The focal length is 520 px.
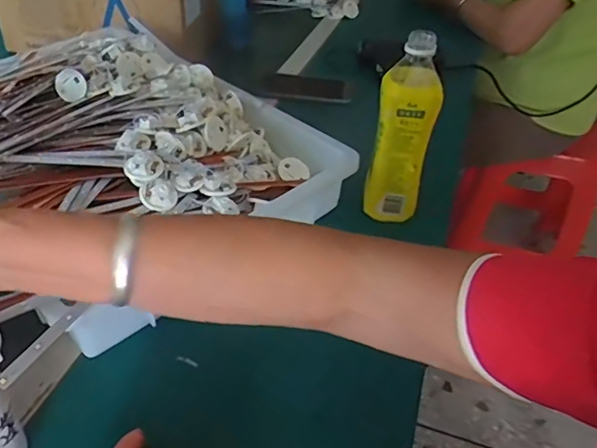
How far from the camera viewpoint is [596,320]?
0.850 ft

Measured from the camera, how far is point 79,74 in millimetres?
618

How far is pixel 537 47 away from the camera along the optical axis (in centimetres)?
104.3

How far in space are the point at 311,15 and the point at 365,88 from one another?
1.221 ft

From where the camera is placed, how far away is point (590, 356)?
0.840 feet

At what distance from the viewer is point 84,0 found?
87.6 cm

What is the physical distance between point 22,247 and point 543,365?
28.3 cm

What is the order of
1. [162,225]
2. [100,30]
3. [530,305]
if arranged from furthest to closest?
[100,30] > [162,225] > [530,305]

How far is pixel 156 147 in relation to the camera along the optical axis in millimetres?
560

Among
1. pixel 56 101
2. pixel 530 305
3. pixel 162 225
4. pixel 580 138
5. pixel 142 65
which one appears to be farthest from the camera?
pixel 580 138

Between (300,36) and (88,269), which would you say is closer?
(88,269)

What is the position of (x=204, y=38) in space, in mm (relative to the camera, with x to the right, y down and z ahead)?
(-187, -370, 1023)

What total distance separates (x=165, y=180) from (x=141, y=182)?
0.024 m

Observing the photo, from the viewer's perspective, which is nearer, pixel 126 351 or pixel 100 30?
pixel 126 351

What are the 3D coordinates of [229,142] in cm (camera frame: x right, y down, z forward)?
(-8.1, -9.5, 59.7)

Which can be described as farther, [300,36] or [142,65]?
[300,36]

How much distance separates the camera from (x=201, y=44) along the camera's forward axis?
3.378 ft

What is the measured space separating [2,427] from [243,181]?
0.332 meters

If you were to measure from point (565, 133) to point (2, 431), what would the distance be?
1.269 meters

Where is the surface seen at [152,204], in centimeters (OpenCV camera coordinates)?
(-14.9, -1.9, 52.1)

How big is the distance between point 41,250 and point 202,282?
0.305ft

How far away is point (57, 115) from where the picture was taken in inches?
24.73

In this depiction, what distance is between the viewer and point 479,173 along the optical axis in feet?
4.473
